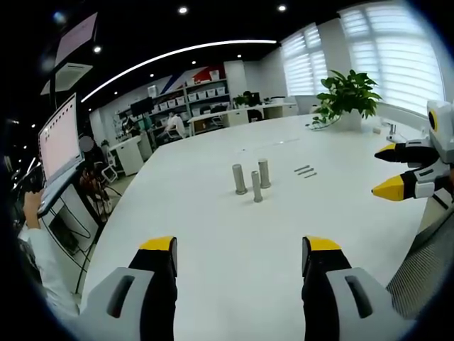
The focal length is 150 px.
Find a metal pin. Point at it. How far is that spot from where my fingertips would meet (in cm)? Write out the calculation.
Where the fingertips would meet: pixel (240, 243), depth ≈ 11.6 cm
Metal pin: pixel (242, 190), depth ≈ 32.7 cm
Forward = object depth - fingertip depth = 32.7 - 11.6 = 21.1 cm
Right of the fingertips ≈ 1.0 cm
Down from the fingertips ≈ -2.2 cm
Straight-line distance = √(forward² + right² + down²) = √(21.1² + 1.0² + (-2.2)²) = 21.2 cm
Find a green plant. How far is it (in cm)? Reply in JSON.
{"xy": [350, 91], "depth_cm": 51.0}
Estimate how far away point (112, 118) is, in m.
3.96
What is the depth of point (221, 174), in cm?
43.2
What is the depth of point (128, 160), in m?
2.78
